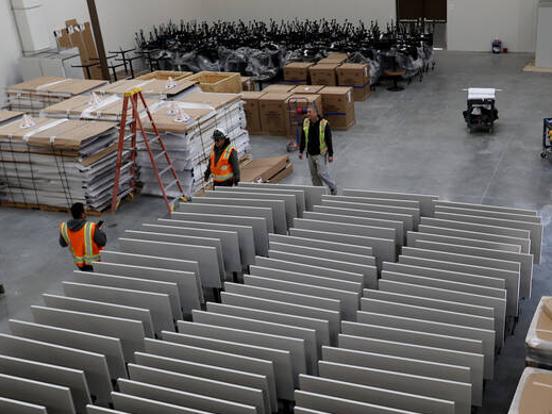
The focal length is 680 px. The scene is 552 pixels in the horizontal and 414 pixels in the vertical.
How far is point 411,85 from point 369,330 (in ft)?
45.8

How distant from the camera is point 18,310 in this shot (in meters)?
9.53

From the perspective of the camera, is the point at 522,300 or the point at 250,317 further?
the point at 522,300

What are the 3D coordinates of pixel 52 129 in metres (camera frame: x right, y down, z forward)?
(-3.82, -1.32, 12.65)

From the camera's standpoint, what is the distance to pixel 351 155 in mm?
13839

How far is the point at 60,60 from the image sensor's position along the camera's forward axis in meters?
18.2

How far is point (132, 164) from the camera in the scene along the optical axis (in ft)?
42.2

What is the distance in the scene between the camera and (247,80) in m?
18.7

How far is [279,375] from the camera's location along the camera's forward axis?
19.3 feet

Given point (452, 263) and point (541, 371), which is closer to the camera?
point (541, 371)

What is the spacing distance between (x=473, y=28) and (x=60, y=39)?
490 inches

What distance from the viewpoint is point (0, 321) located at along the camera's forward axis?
9.29m

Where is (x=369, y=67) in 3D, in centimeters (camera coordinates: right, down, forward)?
(256, -371, 1844)

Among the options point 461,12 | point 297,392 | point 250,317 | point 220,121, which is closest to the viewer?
point 297,392

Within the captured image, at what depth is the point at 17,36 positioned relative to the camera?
60.1ft

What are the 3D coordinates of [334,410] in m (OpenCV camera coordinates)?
(0.46, 1.57, 5.16)

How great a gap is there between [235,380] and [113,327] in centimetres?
167

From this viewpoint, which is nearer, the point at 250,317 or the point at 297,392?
the point at 297,392

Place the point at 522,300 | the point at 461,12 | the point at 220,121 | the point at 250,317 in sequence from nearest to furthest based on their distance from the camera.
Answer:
the point at 250,317 → the point at 522,300 → the point at 220,121 → the point at 461,12

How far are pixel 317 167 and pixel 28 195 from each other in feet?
17.3

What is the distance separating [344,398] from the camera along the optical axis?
5.26 m

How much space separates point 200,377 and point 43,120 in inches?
357

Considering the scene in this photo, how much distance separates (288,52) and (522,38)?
761 cm
